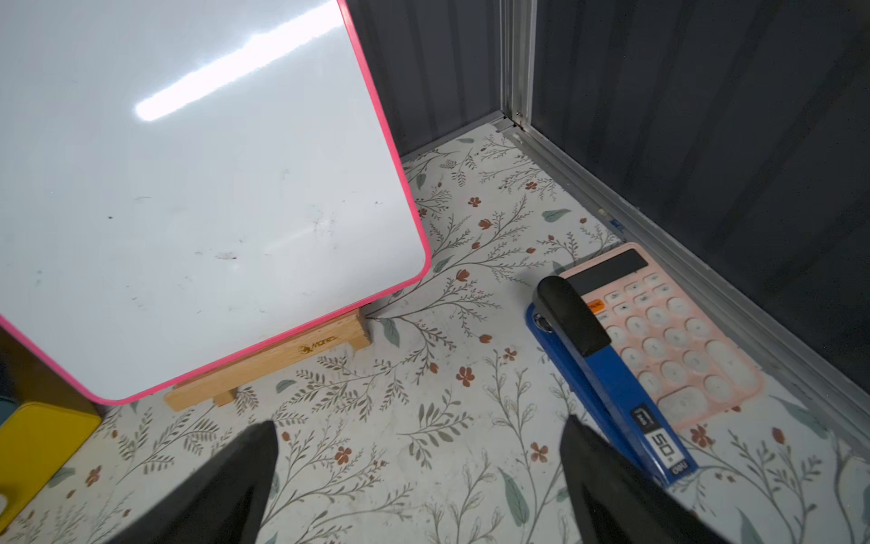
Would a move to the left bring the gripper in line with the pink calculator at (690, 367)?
Nope.
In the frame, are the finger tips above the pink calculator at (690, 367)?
Nope.
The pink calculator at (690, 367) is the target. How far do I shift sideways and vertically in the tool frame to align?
Go 21cm right and 8cm down.
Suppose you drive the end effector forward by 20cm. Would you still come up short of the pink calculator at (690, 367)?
Nope.
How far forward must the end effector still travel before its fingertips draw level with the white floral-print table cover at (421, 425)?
I'd say 12cm.
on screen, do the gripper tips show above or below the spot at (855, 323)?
The gripper tips appear below the spot at (855, 323) in the photo.
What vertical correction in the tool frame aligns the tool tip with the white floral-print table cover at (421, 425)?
Shift 15cm down.
